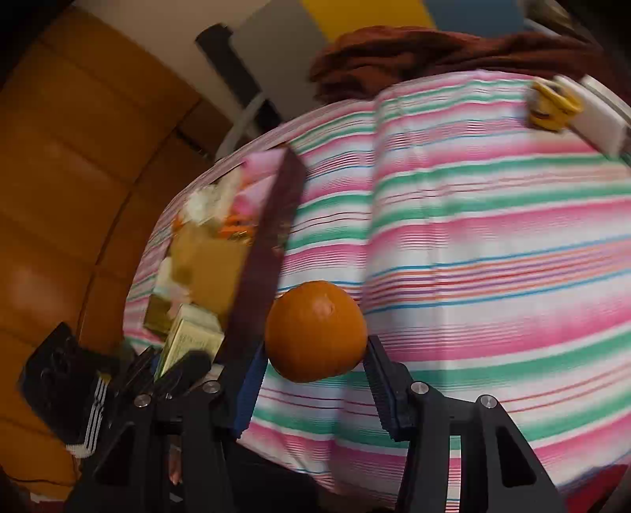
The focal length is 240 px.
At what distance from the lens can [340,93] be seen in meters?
0.358

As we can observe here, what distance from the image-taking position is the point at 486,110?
19.6 centimetres

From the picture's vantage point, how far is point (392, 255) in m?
0.202

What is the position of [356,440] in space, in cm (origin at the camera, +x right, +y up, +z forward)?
(3.3, -12.9, 15.1)

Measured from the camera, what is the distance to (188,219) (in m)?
0.317

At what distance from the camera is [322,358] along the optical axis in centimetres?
9.8

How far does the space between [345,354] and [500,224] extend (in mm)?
168

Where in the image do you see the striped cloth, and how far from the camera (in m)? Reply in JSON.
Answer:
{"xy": [493, 236], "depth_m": 0.155}

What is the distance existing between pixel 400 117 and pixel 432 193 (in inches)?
6.09

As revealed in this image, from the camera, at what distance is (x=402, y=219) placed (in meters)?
0.208

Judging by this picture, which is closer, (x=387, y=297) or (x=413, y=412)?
(x=413, y=412)

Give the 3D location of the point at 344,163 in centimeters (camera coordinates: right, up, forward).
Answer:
(4.0, 14.2, 29.2)

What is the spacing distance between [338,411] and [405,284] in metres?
0.115

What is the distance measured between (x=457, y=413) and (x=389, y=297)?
0.129 metres

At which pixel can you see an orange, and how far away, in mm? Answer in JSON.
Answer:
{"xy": [315, 331], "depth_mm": 99}

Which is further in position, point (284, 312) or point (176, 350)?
point (176, 350)

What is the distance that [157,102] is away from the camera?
0.890 metres

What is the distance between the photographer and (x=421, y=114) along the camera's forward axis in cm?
25.0

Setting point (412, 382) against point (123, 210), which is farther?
point (123, 210)
